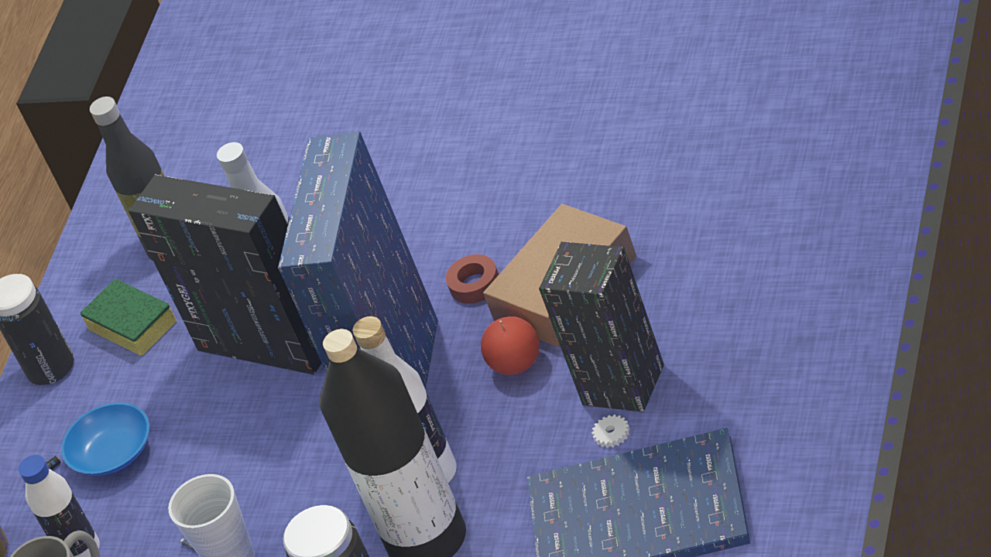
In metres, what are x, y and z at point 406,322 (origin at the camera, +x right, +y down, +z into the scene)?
(-0.097, 0.049, 3.330)

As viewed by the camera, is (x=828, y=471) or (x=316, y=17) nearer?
(x=828, y=471)

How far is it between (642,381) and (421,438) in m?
0.282

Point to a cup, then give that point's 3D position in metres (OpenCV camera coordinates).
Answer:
(210, 517), at (-0.304, 0.256, 3.262)

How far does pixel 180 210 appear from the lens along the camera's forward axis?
333.6 centimetres

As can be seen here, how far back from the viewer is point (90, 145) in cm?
456.6

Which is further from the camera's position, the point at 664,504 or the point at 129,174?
the point at 129,174

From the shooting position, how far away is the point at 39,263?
501.2 cm

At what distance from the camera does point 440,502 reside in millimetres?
3149

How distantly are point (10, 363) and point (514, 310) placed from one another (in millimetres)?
634

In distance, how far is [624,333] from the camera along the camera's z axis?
319.8 centimetres

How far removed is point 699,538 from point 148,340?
2.526 feet

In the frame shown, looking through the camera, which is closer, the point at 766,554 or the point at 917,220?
the point at 766,554

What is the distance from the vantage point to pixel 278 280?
3.344 metres

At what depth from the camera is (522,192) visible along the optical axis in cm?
355.7

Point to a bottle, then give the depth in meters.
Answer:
[54,504], 3.265 meters

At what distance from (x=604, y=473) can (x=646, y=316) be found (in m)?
0.176

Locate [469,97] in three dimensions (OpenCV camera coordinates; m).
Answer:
(-0.031, -0.220, 3.700)

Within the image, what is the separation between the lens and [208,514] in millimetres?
3258
